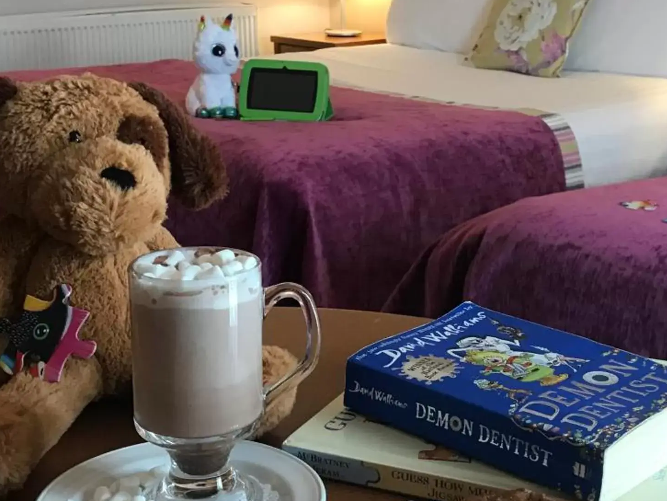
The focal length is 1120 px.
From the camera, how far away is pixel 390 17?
4.17 m

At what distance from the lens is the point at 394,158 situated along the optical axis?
2.47 metres

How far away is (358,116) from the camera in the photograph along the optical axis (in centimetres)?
285

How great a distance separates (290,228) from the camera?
2.32 meters

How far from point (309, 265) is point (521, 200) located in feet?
1.51

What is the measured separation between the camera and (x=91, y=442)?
3.45ft

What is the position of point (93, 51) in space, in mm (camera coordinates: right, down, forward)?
(-873, -728, 4202)

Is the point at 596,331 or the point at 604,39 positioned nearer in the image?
the point at 596,331

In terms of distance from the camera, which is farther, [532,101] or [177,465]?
[532,101]

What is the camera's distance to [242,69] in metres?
2.91

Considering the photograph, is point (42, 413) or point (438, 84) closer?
point (42, 413)

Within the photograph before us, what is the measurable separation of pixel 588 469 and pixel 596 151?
6.89 feet

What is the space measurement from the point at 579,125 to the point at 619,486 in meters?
2.08

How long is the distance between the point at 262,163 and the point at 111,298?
1323 millimetres

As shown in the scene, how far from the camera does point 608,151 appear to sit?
2.88m

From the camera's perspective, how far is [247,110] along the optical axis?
2836mm

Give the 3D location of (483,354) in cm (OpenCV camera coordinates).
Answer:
(14, 10, 104)

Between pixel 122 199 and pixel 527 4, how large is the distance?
2689 mm

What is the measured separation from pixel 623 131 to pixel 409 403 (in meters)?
2.13

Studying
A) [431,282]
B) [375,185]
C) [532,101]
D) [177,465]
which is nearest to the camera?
[177,465]

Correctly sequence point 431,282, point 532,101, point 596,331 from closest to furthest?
point 596,331 → point 431,282 → point 532,101

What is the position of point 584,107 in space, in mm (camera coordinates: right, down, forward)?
(673, -384, 2939)

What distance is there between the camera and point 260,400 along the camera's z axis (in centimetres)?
90
